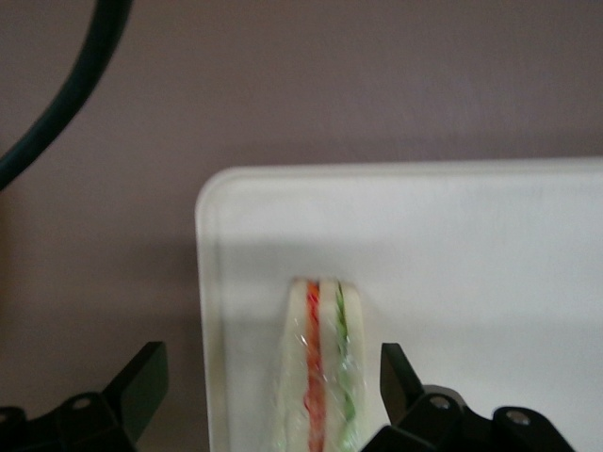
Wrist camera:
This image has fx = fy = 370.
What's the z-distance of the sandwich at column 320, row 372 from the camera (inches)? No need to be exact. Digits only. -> 9
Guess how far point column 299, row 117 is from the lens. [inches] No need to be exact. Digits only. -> 10
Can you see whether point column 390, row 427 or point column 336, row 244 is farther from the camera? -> point column 336, row 244
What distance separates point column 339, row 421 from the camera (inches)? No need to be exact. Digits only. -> 8
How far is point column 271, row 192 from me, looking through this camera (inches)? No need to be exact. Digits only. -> 10
